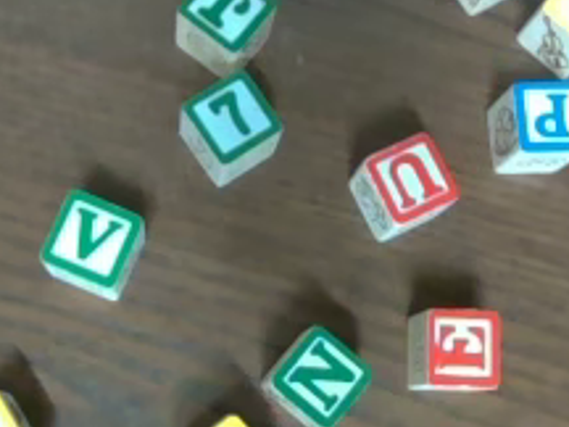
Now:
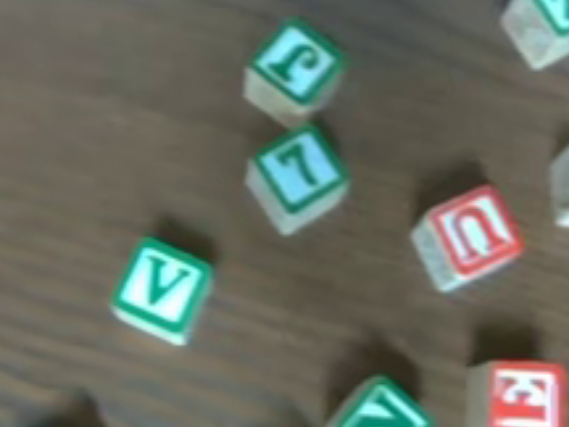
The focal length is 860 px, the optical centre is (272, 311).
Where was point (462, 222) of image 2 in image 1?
[398, 170]
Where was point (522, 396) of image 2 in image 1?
[460, 344]
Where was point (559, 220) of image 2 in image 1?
[495, 167]
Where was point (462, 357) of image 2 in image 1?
[400, 306]
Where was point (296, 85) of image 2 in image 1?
[227, 31]
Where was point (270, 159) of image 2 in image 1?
[201, 108]
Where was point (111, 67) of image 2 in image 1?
[36, 13]
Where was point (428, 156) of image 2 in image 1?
[363, 104]
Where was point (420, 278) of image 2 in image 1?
[357, 227]
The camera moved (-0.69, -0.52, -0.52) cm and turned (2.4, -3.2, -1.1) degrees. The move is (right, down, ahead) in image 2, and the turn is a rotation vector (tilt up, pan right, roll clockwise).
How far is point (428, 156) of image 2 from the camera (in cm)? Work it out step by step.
Same point in image 1: (363, 104)
Lens distortion: small
Without the rotation = (363, 104) rotated by (-2.4, 3.2, 1.1) degrees = (414, 143)
Shift in x = 414 - 428 = -14 px
Pixels from centre = 414 - 272 = 142 px
Depth = (focal length * move right - pixels from centre * move ahead) / shift = (860 * (-0.69) - 142 * (-0.52)) / (-14) = (-593.4 - (-73.84)) / (-14) = -519.56 / (-14) = 37.1 cm
